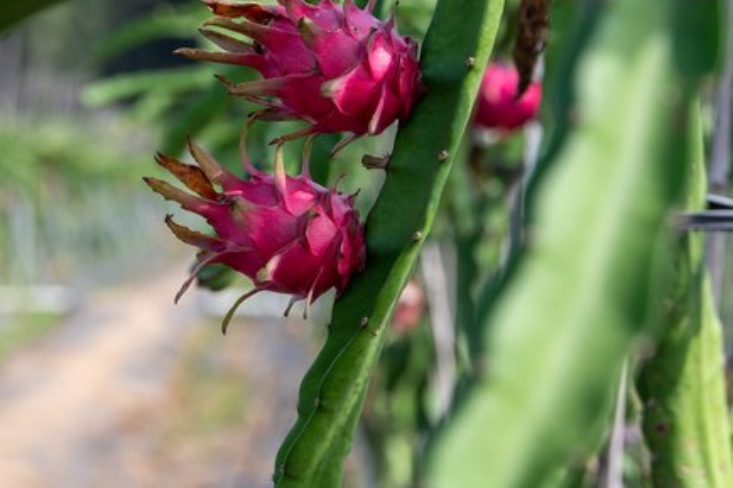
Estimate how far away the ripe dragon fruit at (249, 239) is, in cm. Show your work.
Edge pixels: (165, 223), (363, 223)
True size ≈ 13.0 cm
Apparent size = 363 - 165 = 198 px
Focal length ≈ 2490 px
Depth = focal length × true size / apparent size = 2490 × 13.0 / 198 = 163.5 cm
